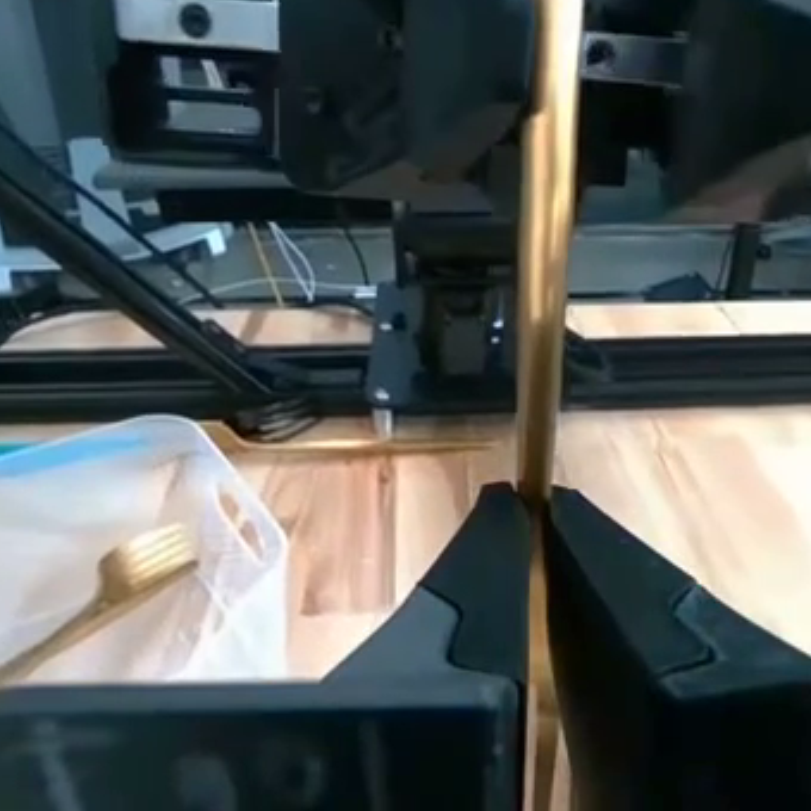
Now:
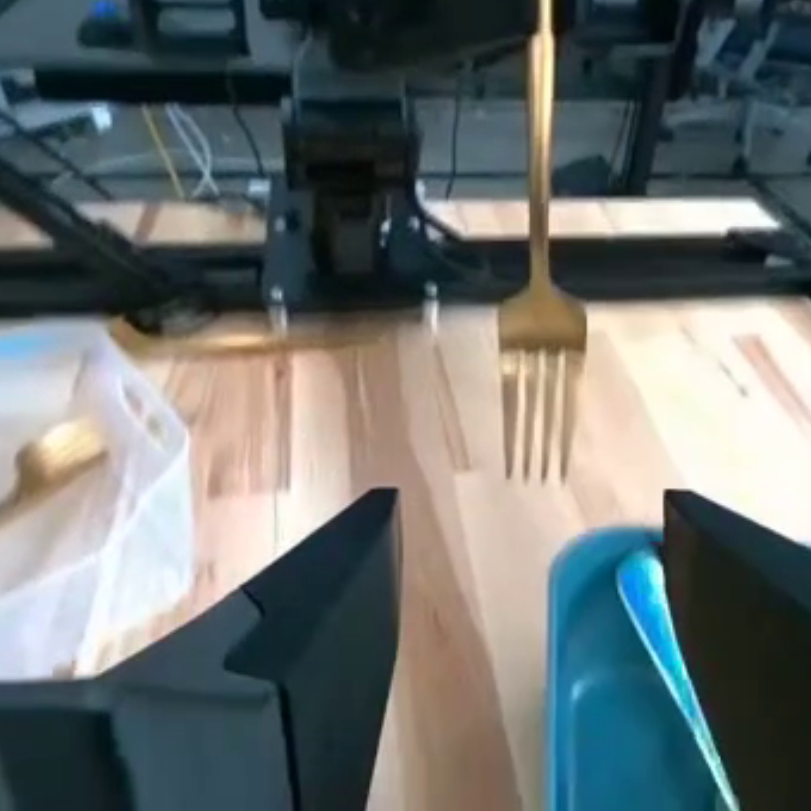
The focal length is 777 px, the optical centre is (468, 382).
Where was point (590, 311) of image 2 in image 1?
[722, 415]
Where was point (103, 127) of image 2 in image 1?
[218, 254]
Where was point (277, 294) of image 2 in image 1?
[383, 396]
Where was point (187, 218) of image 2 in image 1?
[292, 321]
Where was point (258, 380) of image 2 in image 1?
[361, 486]
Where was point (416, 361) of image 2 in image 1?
hidden
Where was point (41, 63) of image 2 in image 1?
[164, 183]
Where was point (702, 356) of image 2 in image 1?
out of view
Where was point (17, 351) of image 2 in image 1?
[115, 452]
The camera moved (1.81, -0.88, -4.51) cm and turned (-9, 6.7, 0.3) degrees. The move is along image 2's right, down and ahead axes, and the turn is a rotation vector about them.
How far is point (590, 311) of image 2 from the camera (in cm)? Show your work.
In image 1: (722, 415)
Lens distortion: small
Corrected for the turn = (722, 415) rotated by (9, -6.7, -0.3) degrees = (626, 292)
Shift in x = 626 − 590 = 36 px
Pixels from centre = 626 − 468 = 158 px
Depth = (focal length × move right − pixels from centre × move ahead) ÷ shift = (777 × 1.81 − 158 × (-4.51)) ÷ 36 = (1406.37 − (-712.58)) ÷ 36 = 2118.95 ÷ 36 = 58.9 cm
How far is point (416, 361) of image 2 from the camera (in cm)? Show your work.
In image 1: hidden, so can't triangulate
Estimated depth ≈ 51.3 cm
